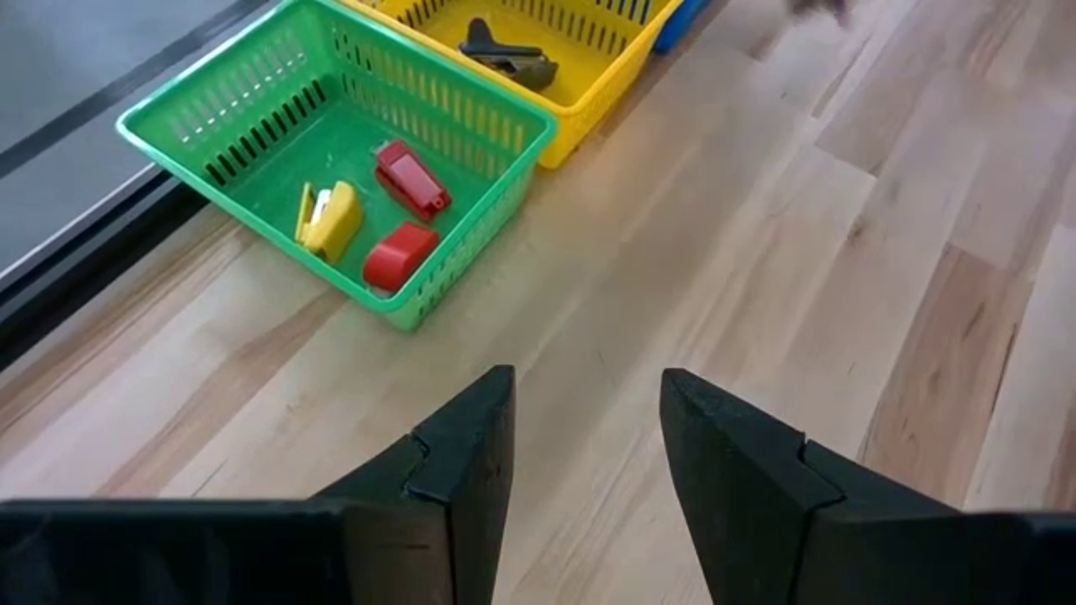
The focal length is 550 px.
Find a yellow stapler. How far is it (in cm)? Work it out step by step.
Location: (330, 215)
Endpoints: (300, 216), (358, 226)
Span in the image = sqrt((358 - 300)^2 + (226 - 216)^2) = 59 px
Actual span: about 2.6 cm
Distance = focal length * actual span / span in the image = 550 * 2.6 / 59 = 24.2 cm
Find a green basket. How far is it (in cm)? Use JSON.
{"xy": [320, 86], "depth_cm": 29.0}
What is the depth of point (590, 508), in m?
0.216
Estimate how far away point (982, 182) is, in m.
0.300
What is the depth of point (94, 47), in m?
1.483
